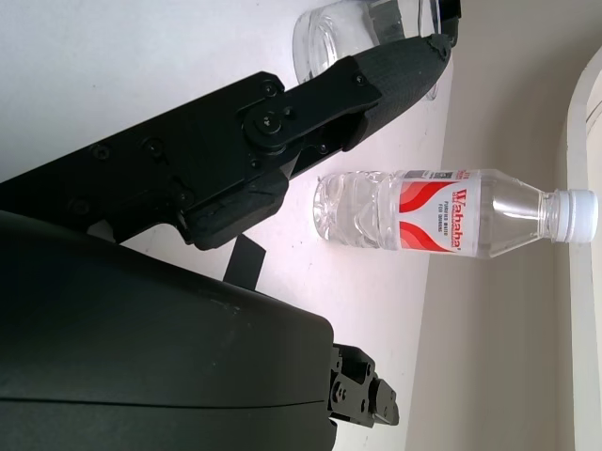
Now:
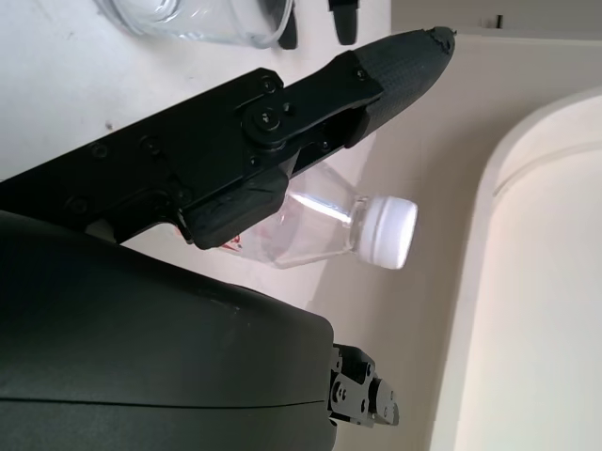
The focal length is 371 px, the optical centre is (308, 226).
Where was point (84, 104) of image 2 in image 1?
[310, 171]
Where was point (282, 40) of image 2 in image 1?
hidden
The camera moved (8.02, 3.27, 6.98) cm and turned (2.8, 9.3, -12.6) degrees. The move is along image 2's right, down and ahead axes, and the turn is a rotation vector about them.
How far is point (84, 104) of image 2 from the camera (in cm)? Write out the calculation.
Match in image 1: (310, 171)
Lens distortion: small
Corrected for the turn = (310, 171) rotated by (-2.8, -9.3, 12.6) degrees = (260, 184)
Disparity in x = 260 - 84 = 176 px
Pixels from centre = 260 - 308 = -48 px
Depth = (focal length · move right - pixels from centre · move ahead) / disparity = (371 · 8.02 - (-48) · 6.98) / 176 = (2975.42 - (-335.04)) / 176 = 3310.46 / 176 = 18.8 cm
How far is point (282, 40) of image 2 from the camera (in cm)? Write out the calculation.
Match in image 1: hidden, so can't triangulate
Depth ≈ 33.1 cm
